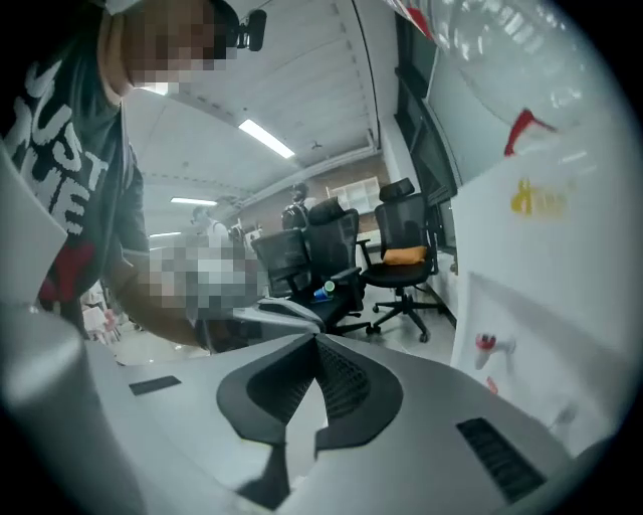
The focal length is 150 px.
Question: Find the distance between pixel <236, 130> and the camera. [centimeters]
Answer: around 179 centimeters

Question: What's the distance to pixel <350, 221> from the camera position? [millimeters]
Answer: around 1066 millimeters

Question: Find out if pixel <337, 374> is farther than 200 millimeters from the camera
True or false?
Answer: false

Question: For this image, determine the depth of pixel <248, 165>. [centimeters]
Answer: around 285 centimeters

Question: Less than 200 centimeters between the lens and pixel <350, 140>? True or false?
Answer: false

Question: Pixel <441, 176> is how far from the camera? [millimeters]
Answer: around 1380 millimeters

